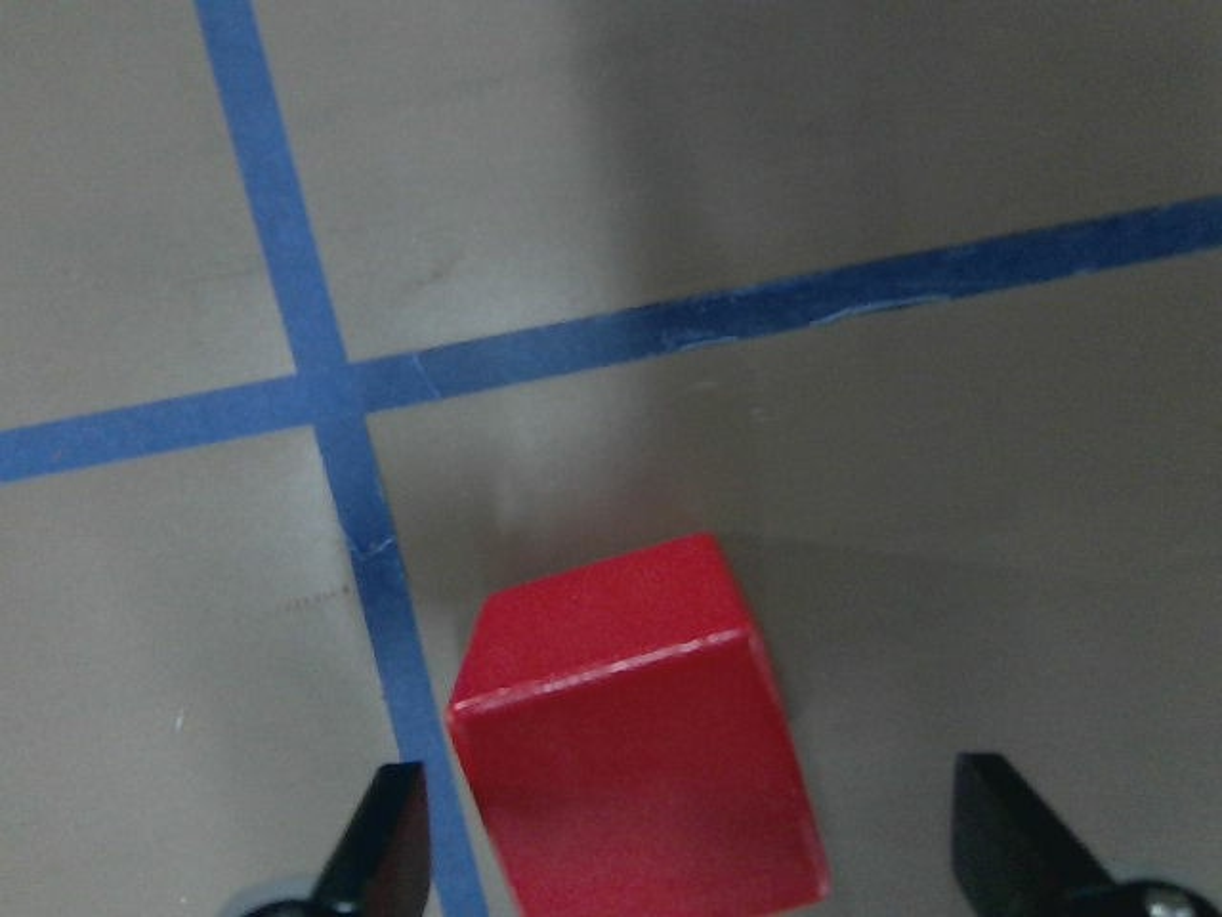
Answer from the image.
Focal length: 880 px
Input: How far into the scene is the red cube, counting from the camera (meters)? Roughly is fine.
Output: 0.14 m
